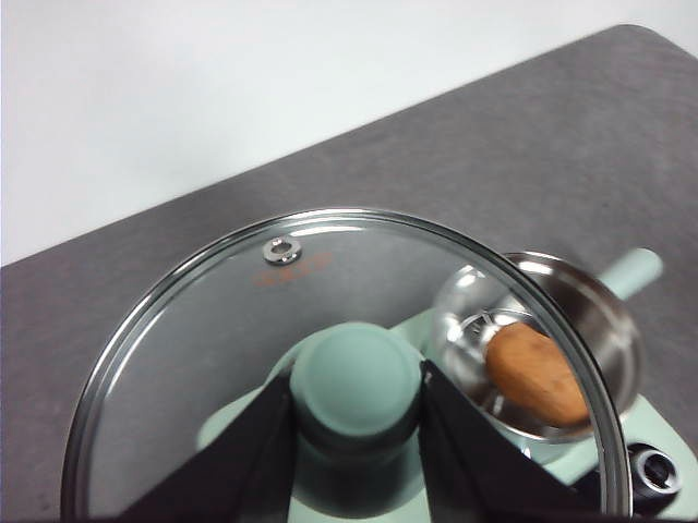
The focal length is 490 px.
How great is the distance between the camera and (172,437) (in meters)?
0.147

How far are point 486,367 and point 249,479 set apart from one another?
334 mm

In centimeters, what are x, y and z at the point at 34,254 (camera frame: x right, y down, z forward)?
(-37.7, -0.9, 58.1)

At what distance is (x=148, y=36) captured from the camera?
474 mm

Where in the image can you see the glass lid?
(196, 360)

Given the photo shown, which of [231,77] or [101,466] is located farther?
[231,77]

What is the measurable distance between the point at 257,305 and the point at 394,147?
0.558 m

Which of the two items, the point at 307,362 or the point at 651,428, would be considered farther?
the point at 651,428

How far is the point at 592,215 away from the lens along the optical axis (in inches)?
24.66

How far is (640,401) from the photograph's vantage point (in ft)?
1.439

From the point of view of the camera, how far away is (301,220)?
177 millimetres

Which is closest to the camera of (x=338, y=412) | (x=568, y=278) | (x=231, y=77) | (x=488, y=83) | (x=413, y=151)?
(x=338, y=412)

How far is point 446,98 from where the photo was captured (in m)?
0.751

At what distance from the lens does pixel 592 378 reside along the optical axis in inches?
6.12

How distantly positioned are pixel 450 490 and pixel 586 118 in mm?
755

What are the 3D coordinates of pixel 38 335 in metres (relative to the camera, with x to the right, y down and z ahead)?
(-0.335, 0.077, 0.523)

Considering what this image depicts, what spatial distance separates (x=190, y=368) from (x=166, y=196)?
0.520 m

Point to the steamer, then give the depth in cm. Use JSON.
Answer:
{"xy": [612, 328], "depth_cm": 39.1}

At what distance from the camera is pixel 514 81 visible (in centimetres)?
77.5

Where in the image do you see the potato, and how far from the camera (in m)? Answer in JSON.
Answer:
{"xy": [537, 375], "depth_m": 0.361}
